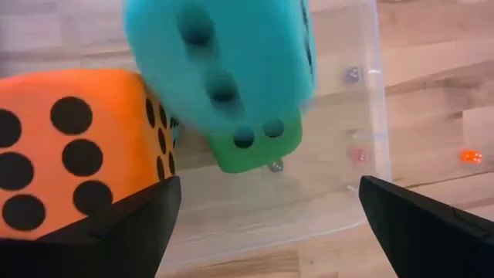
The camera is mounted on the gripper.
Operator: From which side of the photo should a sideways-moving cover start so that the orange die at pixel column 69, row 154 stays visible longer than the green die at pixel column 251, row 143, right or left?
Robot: right
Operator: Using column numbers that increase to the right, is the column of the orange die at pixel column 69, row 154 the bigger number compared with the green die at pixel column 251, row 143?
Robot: no
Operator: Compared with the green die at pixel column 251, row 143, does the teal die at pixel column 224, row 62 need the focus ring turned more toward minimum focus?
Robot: yes
